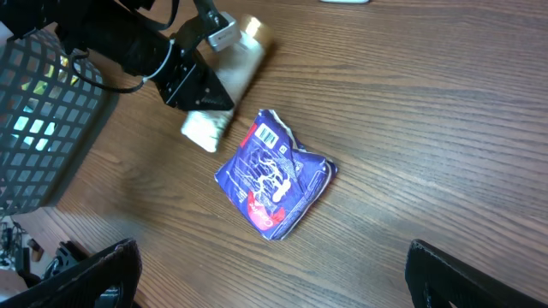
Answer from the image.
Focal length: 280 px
Is the purple packet within the 7in mark from the gripper's fingertips when measured in a straight line?
(A) Yes
(B) No
(B)
Picture the gripper moving 20in forward the way it points: would its fingertips end up past the barcode label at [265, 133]?
(A) Yes
(B) No
(A)
